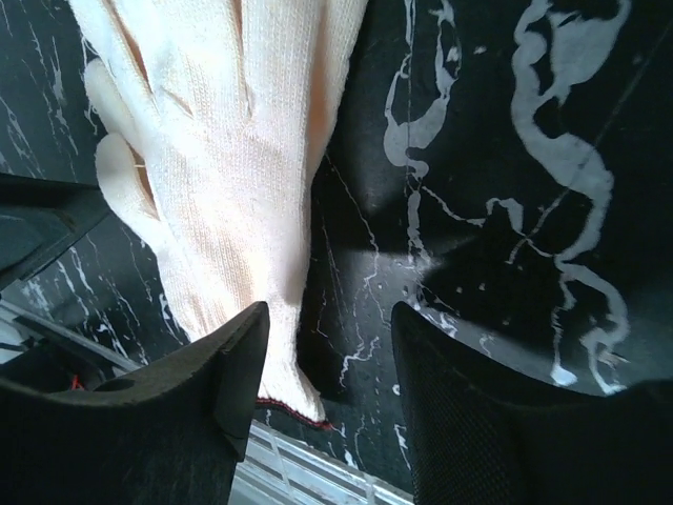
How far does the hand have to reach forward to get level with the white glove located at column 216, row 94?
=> Approximately 56 mm.
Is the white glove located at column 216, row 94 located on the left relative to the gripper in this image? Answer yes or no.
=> Yes.
